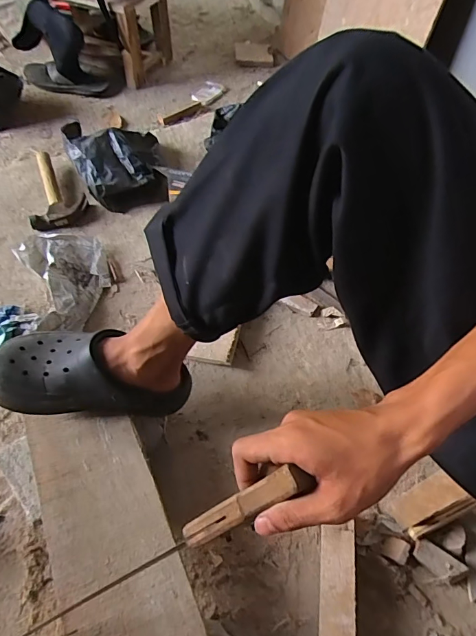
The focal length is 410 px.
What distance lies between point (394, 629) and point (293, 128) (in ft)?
2.05

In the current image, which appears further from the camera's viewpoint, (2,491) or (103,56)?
(103,56)

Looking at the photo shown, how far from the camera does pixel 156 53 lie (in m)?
1.29

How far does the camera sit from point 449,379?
0.27 meters

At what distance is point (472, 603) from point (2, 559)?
2.180 ft

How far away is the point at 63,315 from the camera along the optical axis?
0.75 m

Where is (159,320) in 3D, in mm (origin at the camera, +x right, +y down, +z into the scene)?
(-93, 5, 494)

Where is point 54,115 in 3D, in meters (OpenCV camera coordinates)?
(-0.514, -0.566, 1.188)

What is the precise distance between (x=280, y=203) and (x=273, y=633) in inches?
21.60

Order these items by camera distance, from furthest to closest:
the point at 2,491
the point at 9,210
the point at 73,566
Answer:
the point at 9,210, the point at 2,491, the point at 73,566

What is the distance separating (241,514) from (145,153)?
0.88 m

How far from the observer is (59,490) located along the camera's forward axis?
1.785 ft

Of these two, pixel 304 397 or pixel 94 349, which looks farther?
pixel 304 397

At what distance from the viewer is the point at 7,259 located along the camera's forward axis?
85.4 centimetres

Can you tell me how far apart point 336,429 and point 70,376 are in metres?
0.39

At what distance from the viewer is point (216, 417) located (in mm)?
694

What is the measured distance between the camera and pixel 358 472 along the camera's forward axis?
261 mm

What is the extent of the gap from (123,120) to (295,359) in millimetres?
860

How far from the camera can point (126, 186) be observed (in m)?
0.91

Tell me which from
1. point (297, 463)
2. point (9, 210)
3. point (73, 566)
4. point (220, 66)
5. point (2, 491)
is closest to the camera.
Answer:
point (297, 463)

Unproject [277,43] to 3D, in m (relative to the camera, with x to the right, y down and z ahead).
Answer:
(0.138, -0.939, 1.432)

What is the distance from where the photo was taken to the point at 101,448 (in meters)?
0.57
